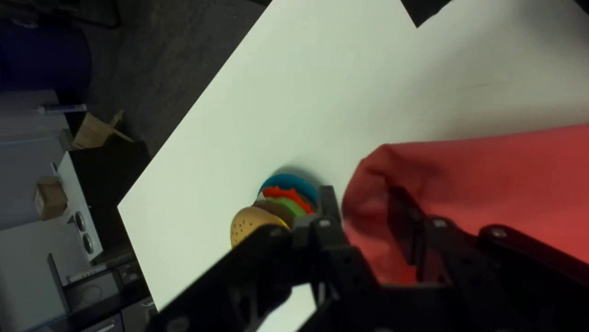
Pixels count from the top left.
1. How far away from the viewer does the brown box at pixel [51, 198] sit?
The brown box at pixel [51, 198] has a depth from the camera of 7.4 feet.
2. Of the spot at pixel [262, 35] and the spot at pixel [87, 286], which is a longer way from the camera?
Of the pair the spot at pixel [262, 35] and the spot at pixel [87, 286], the one farther out is the spot at pixel [87, 286].
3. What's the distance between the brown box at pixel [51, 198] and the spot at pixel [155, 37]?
Straight-line distance, the brown box at pixel [51, 198] to the spot at pixel [155, 37]: 4.3 feet.
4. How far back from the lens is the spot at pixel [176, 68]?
From the lens, the spot at pixel [176, 68] is about 6.1 feet away.
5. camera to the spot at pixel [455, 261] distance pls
The range from the camera to the spot at pixel [455, 261] is 0.3 feet.
